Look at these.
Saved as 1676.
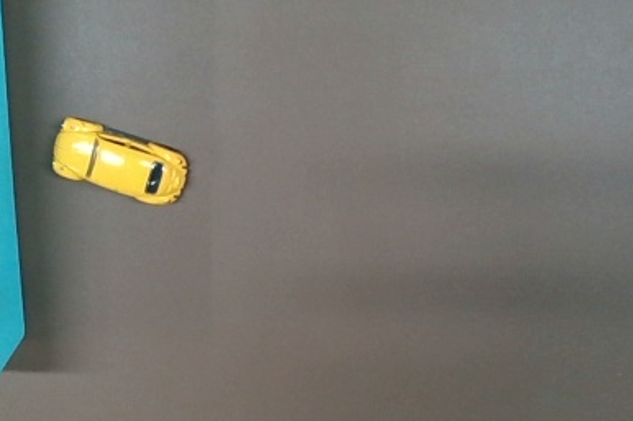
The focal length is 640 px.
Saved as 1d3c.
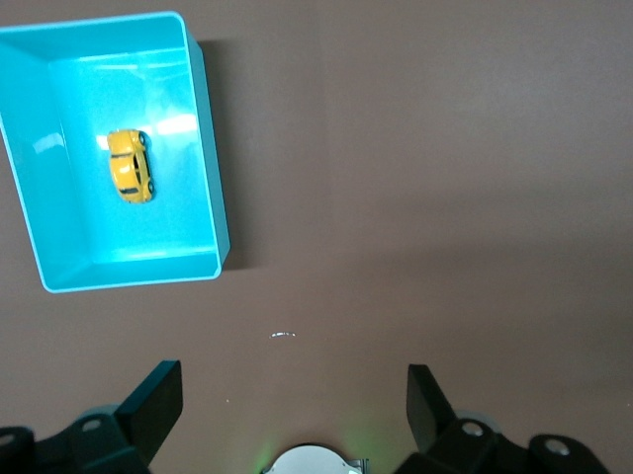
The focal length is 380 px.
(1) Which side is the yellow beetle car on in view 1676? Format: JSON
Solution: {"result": "left"}
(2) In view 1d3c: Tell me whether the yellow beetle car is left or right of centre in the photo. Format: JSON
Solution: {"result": "left"}
